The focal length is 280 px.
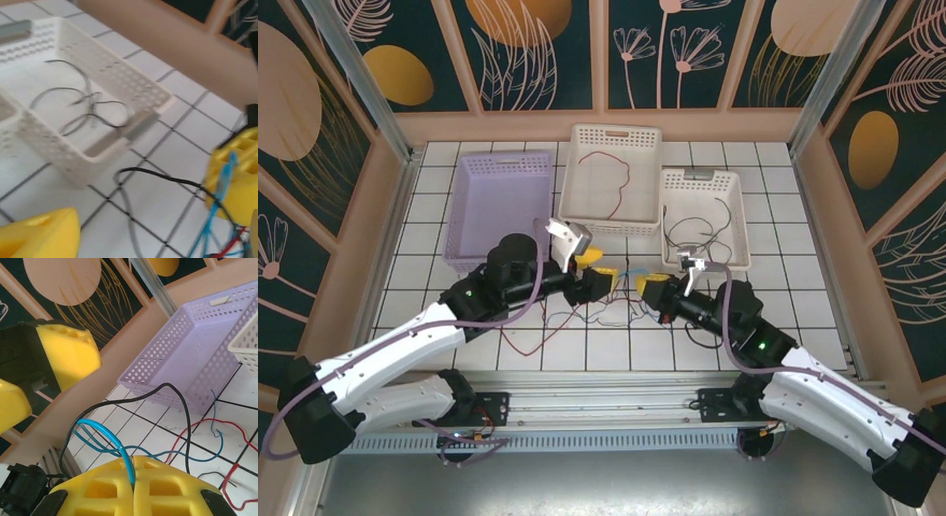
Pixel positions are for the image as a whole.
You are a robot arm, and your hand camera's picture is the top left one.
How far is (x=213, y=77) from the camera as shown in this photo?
2.310ft

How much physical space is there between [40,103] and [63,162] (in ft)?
0.492

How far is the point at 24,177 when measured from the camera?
395mm

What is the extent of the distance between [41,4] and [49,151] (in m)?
0.501

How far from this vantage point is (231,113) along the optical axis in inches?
24.47

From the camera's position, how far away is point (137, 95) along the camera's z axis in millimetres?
517

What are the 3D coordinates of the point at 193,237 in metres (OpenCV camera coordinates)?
(0.092, 0.154, 0.391)

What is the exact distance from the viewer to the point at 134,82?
507mm

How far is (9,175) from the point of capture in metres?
0.392

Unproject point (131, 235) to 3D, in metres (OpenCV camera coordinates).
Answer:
(0.004, 0.141, 0.373)

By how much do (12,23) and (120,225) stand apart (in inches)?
14.76

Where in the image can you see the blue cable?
[227,180]

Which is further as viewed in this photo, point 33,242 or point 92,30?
point 92,30

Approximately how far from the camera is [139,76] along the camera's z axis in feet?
1.625

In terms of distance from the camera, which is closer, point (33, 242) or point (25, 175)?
point (33, 242)

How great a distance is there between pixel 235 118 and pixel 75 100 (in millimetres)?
352

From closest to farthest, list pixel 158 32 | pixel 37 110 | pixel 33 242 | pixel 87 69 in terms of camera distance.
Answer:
1. pixel 33 242
2. pixel 37 110
3. pixel 87 69
4. pixel 158 32

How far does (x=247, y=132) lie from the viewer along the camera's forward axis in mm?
171
